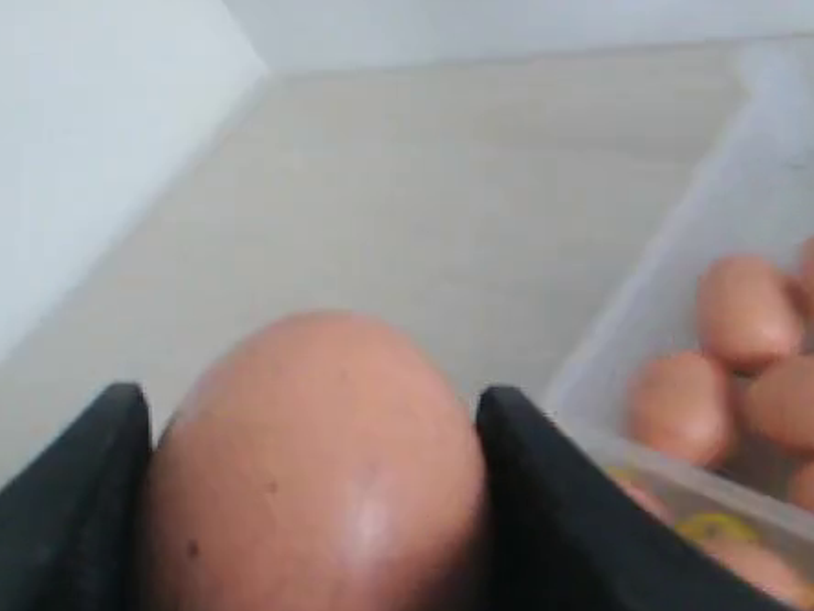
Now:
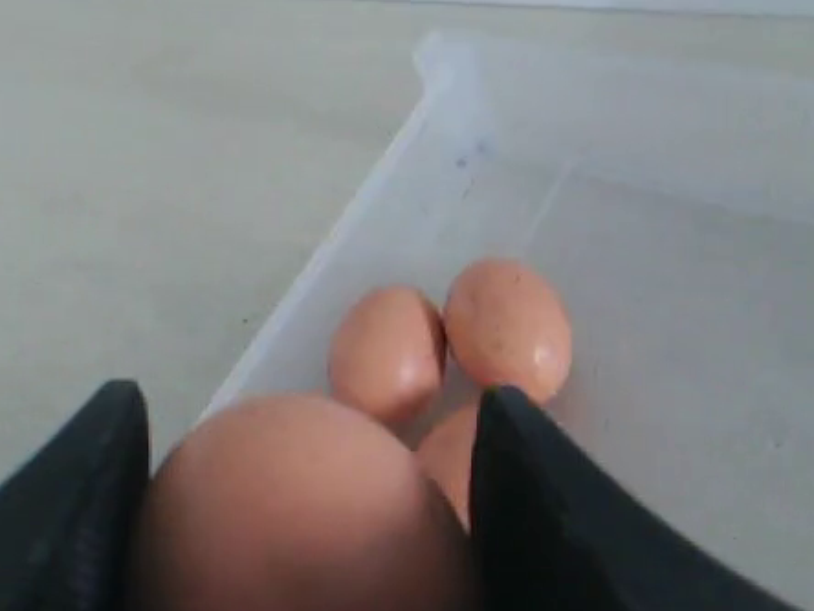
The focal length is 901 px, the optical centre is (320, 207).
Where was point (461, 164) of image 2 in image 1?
[796, 176]
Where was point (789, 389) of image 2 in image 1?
out of view
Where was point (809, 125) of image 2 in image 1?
out of view
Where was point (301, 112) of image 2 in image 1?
[633, 148]
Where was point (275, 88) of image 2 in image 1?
[606, 132]
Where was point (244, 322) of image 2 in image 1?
[594, 313]
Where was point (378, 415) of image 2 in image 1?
[733, 359]
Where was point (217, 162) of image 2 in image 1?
[557, 193]
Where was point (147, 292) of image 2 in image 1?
[503, 296]
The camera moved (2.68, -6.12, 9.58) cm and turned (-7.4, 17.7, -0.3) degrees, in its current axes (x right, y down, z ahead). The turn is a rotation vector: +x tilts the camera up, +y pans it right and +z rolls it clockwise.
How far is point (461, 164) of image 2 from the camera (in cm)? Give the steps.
Same point in image 1: (796, 176)
Lens distortion: small
Corrected for the turn = (796, 176) rotated by (7.4, -17.7, 0.3) degrees = (485, 68)
Parallax in y = 68 - 164 = -96 px
Pixels from centre = 68 - 207 = -139 px
Depth = (focal length * move down - pixels from centre * move ahead) / parallax = (901 * (-6.12) - (-139) * 9.58) / (-96) = (-5514.12 - (-1331.62)) / (-96) = -4182.5 / (-96) = 43.6 cm
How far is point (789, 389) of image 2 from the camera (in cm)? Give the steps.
Same point in image 1: out of view, so can't triangulate
Estimated depth: about 31.3 cm
